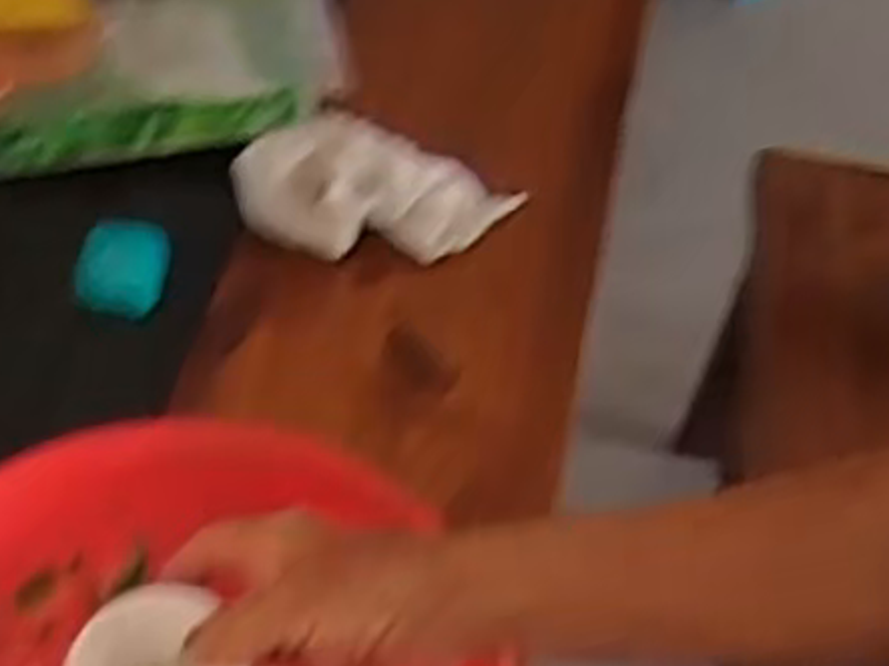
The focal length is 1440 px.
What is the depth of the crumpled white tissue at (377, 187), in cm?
74.1
